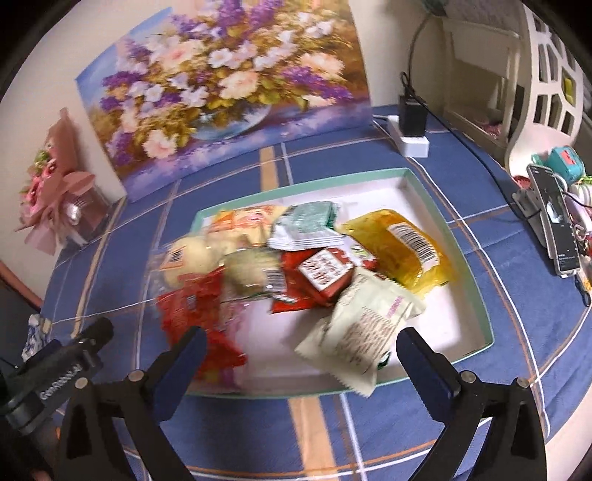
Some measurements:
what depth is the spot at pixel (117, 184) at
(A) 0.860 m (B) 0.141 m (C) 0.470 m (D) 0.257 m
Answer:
C
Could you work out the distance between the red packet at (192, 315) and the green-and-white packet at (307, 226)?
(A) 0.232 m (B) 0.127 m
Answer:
B
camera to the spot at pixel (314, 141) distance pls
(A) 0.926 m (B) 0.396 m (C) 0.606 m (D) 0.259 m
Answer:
B
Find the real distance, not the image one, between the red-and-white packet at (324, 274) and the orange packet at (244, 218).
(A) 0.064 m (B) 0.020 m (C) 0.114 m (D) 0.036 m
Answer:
C
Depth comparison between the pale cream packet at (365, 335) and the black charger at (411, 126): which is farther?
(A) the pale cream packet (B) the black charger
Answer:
B
